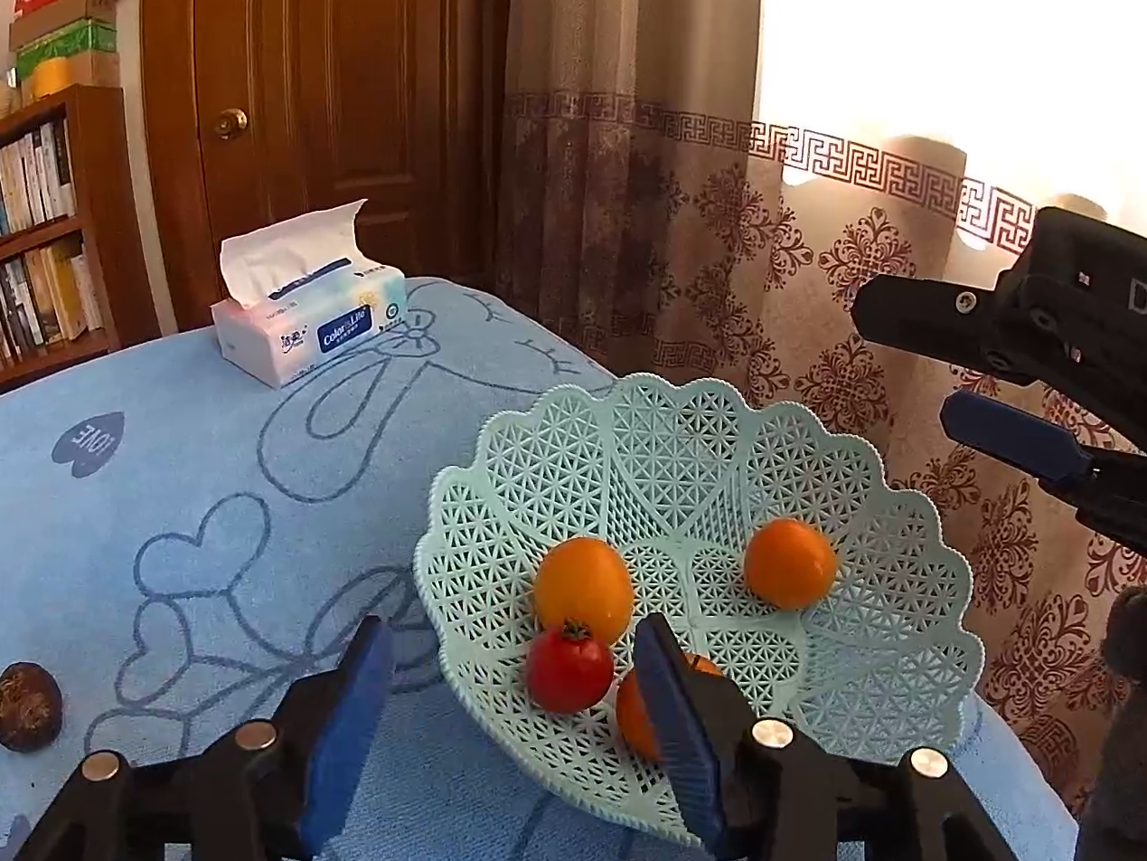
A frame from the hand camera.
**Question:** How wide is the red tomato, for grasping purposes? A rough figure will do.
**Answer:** 1 inch

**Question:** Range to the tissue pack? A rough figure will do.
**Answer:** 14 inches

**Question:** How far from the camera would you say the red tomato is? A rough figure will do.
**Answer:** 7 inches

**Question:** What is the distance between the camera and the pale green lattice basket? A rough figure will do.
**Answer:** 9 inches

